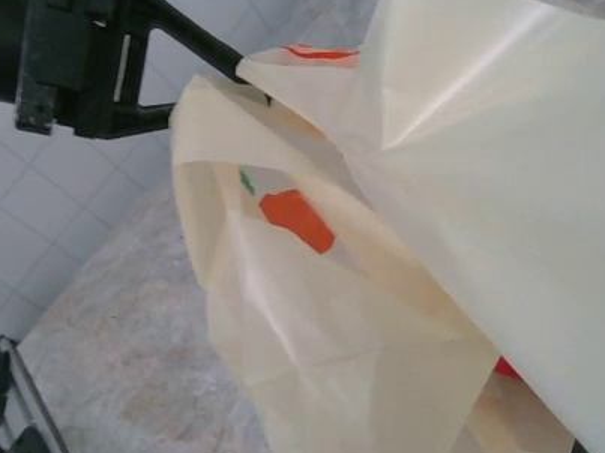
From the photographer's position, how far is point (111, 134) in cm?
24.6

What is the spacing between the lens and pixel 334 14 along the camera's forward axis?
753 mm

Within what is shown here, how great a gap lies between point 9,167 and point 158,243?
226 mm

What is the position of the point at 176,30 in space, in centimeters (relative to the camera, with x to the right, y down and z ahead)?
(-5.3, -8.2, 24.5)

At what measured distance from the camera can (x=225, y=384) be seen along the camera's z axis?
1.549 ft

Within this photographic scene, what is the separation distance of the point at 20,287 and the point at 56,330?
4.47 inches

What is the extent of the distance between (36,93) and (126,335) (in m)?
0.426

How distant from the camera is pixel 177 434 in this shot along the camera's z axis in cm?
46.9

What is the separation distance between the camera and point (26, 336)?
722 millimetres

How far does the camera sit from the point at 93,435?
52.8 cm

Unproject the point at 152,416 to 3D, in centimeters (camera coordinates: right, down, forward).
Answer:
(-13.1, 16.6, 50.1)

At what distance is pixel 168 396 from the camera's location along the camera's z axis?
50.3 cm

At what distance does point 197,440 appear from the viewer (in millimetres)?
454

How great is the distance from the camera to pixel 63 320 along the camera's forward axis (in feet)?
2.270

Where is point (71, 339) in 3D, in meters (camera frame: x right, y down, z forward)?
(-0.265, 0.130, 0.653)

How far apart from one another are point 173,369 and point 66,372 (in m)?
0.175

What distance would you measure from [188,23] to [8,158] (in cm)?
56.3
